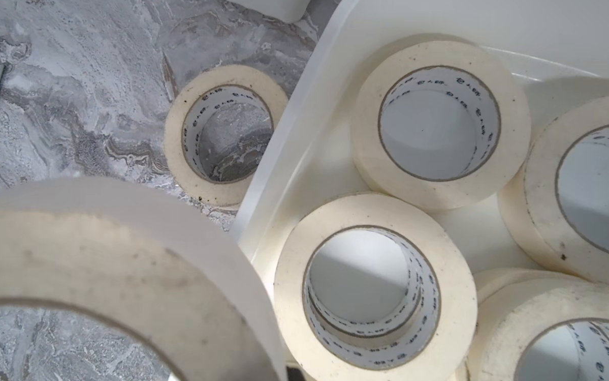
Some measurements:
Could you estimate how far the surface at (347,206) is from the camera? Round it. Approximately 23 cm
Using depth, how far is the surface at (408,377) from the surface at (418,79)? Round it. Approximately 20 cm
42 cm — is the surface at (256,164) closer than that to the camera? Yes
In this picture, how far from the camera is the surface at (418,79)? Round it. Approximately 29 cm
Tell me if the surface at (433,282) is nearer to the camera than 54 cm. Yes
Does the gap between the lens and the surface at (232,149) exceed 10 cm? Yes
